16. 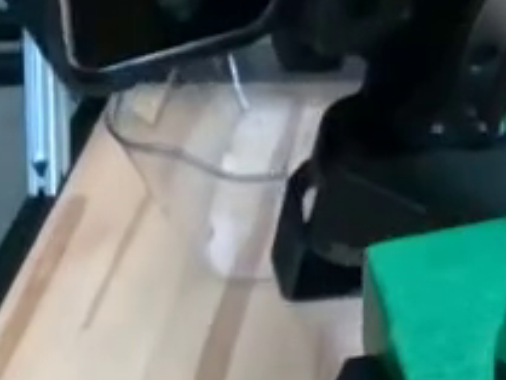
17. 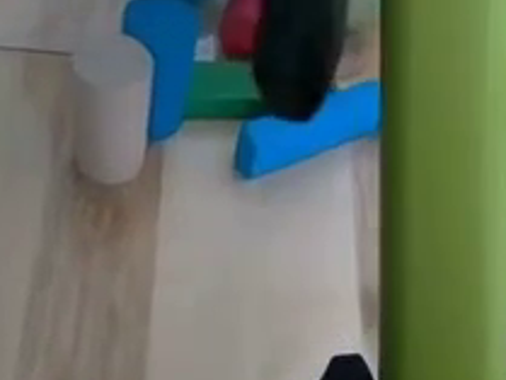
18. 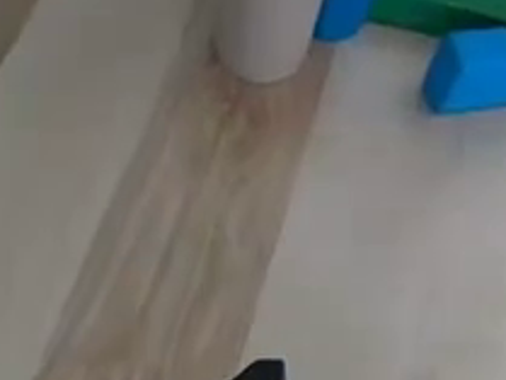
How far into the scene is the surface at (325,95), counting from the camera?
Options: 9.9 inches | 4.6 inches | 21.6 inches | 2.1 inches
9.9 inches
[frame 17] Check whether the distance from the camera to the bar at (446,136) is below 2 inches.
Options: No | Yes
No
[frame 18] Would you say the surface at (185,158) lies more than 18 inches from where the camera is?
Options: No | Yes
No
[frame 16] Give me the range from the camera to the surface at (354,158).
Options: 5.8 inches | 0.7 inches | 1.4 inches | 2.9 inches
5.8 inches
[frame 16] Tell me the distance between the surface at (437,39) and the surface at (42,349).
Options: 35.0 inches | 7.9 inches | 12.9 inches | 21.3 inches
12.9 inches
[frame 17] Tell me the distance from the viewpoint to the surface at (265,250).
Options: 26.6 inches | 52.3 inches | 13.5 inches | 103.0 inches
13.5 inches
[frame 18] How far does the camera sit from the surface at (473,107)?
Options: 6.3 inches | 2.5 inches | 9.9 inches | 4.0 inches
9.9 inches
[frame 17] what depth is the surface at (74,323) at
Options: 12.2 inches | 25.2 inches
12.2 inches
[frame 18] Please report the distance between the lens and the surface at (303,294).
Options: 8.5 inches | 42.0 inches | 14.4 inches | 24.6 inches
8.5 inches
